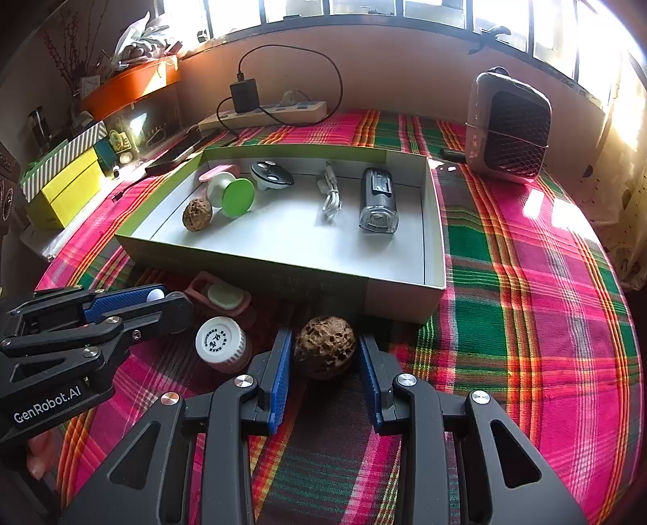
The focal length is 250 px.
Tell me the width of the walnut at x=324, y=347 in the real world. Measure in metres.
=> 0.027 metres, roughly.
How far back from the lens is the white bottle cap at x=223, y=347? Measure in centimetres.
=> About 11.2 centimetres from the camera.
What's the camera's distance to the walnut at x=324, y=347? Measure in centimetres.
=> The camera is 10.1 centimetres from the walnut at x=324, y=347.
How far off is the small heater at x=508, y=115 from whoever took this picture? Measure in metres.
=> Its depth is about 0.169 metres.
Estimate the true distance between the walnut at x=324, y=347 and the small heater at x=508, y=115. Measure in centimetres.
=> Approximately 29.0 centimetres.
